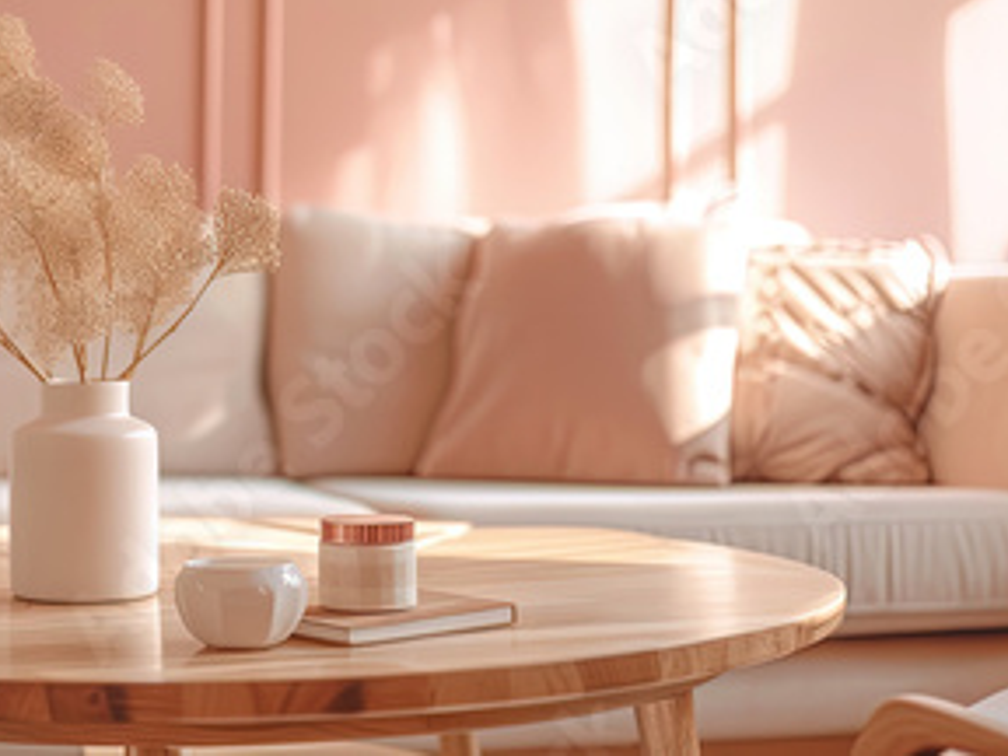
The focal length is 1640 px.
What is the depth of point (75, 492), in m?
1.341
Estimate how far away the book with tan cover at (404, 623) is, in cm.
115.2
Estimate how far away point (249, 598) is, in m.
1.099
